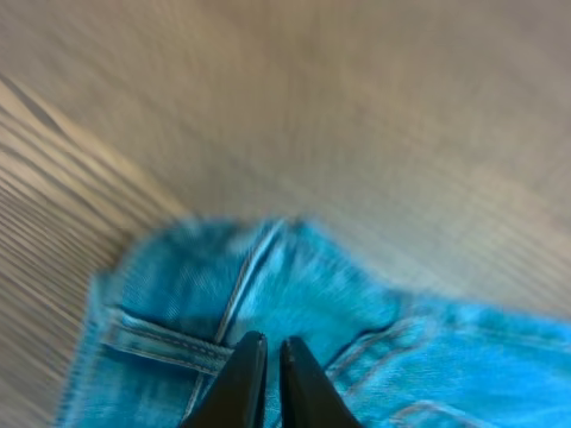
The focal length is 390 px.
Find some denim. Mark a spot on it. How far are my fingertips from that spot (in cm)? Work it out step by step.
Where the fingertips would meet: at (271, 351), depth ≈ 9.5 cm
Denim: at (437, 362), depth ≈ 19.9 cm
Ahead = object depth − fingertip depth = 19.9 − 9.5 = 10.4 cm
Right of the fingertips ≈ 8.4 cm
Down from the fingertips ≈ 4.2 cm
Distance = √(ahead² + right² + down²) = √(10.4² + 8.4² + 4.2²) = 14.0 cm
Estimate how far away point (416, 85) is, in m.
0.235
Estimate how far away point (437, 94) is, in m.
0.236
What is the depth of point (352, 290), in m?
0.200
